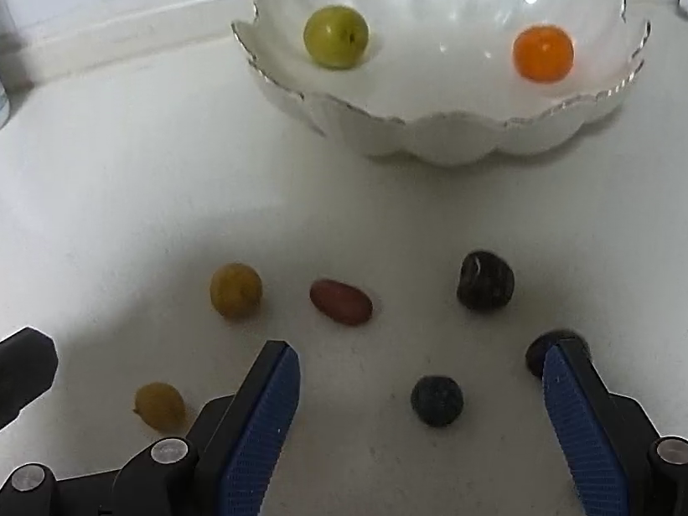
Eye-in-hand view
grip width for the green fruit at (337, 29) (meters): 0.048
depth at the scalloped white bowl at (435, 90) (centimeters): 36.6
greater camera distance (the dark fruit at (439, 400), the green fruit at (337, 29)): green fruit
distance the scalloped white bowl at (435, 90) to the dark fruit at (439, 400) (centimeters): 23.3
